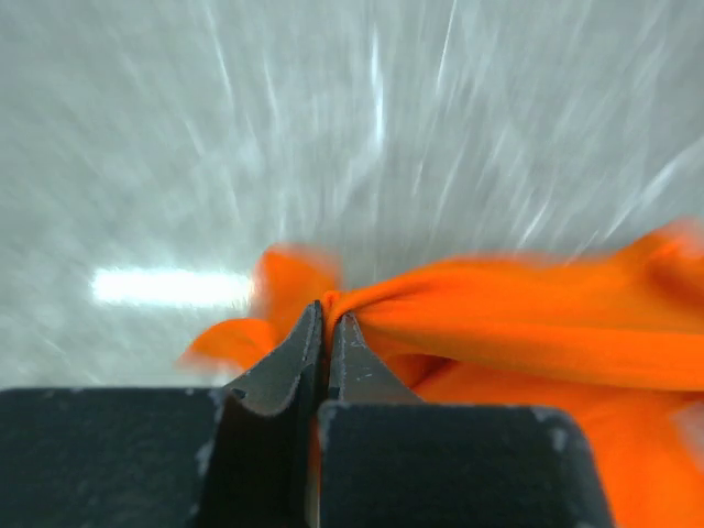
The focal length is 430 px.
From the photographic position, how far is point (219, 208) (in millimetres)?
338

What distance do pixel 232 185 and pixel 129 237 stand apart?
8.7 centimetres

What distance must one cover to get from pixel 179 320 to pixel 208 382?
50 millimetres

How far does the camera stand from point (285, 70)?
1.213 feet

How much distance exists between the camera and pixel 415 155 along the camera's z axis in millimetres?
376

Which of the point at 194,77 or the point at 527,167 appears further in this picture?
the point at 527,167

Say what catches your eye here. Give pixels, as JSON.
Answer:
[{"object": "orange shirt", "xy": [528, 325]}]

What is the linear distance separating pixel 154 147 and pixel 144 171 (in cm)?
2.1

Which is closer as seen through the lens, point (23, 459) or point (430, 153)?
point (23, 459)

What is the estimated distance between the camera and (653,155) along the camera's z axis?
423 mm

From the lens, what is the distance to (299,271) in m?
0.34

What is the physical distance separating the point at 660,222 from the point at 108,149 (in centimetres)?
49.5

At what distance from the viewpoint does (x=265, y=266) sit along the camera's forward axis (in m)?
0.34

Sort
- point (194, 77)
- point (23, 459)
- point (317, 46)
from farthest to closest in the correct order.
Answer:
point (317, 46) → point (194, 77) → point (23, 459)

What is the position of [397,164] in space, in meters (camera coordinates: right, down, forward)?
(0.041, -0.088, 0.372)

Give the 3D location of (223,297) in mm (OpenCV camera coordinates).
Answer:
(-96, 23, 326)

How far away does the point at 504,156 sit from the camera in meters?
0.39

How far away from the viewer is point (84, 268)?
31.3 centimetres
